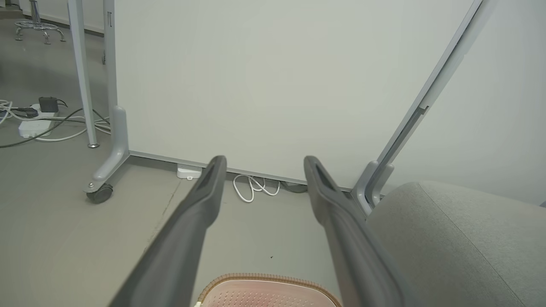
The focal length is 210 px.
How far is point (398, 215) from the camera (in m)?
0.559
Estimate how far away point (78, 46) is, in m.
0.645
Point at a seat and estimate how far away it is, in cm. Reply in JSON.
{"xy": [460, 238], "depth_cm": 41.5}
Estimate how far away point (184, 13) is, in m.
0.535
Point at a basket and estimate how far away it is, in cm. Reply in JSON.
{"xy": [264, 278], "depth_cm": 41.2}
